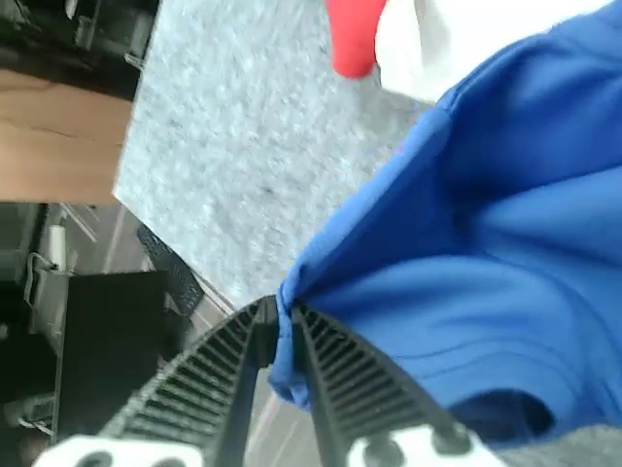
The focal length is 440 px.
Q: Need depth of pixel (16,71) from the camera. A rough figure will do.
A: roughly 108 cm
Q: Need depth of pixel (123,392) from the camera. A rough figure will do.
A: roughly 136 cm
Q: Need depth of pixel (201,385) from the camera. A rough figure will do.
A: roughly 9 cm
